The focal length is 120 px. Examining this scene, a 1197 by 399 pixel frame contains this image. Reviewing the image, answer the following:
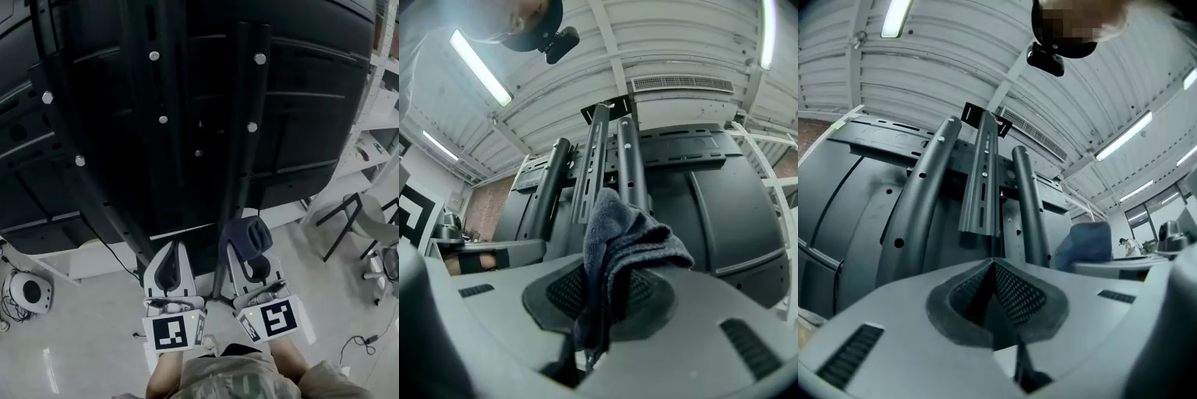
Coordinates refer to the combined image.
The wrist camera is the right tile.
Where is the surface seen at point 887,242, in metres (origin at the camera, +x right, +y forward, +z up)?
(-0.110, 0.086, -0.044)

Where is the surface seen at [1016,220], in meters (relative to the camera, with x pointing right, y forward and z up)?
(0.053, 0.319, -0.057)

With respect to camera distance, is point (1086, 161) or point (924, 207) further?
point (1086, 161)

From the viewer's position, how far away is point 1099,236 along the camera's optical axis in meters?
0.108

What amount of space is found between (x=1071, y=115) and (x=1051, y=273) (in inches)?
81.78

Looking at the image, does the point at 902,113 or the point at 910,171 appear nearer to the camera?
the point at 910,171

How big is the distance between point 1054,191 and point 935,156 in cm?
38.7

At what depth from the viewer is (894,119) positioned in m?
1.259

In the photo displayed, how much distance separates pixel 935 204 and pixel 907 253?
0.244 ft

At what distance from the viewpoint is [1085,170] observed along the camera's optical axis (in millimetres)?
2240

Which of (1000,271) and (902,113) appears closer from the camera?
(1000,271)

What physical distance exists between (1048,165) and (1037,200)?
1.785 metres

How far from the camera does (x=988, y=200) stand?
0.764ft

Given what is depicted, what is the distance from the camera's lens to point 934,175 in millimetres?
155

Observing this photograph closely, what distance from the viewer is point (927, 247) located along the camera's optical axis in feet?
0.586

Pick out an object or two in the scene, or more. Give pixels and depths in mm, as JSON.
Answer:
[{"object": "posts", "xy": [986, 180], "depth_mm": 259}]

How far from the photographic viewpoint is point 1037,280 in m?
0.063

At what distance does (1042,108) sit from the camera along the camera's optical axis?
1.308m
